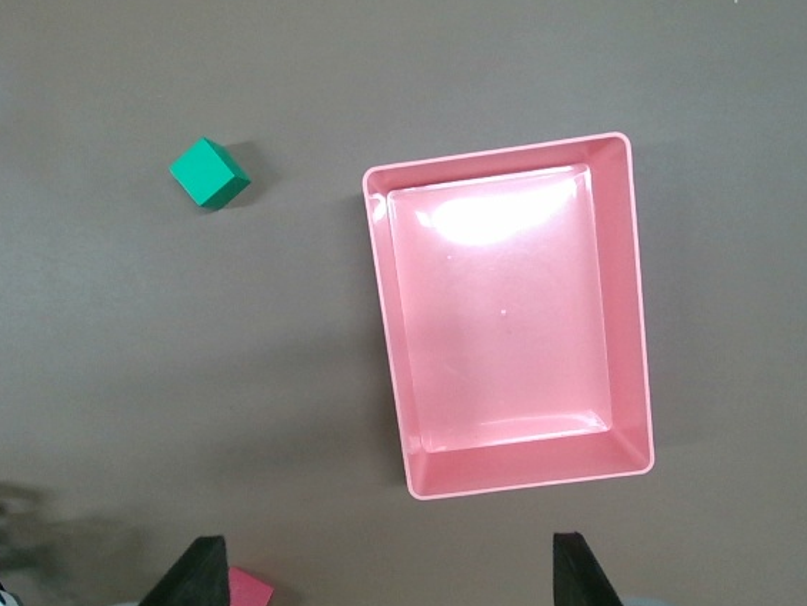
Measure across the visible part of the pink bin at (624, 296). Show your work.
Real span ≈ 32.5 cm
Opposite edges: (494, 150), (542, 485)
Span in the image = √((542 − 494)² + (485 − 150)²) = 338 px
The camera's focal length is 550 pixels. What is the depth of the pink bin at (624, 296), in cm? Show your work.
Distance from the camera = focal length × real span / span in the image = 550 × 32.5 / 338 = 52.9 cm
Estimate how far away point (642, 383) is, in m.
0.530
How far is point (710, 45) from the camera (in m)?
0.559
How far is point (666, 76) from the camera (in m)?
0.565
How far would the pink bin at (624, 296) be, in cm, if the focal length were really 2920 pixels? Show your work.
Distance from the camera = focal length × real span / span in the image = 2920 × 32.5 / 338 = 280.8 cm
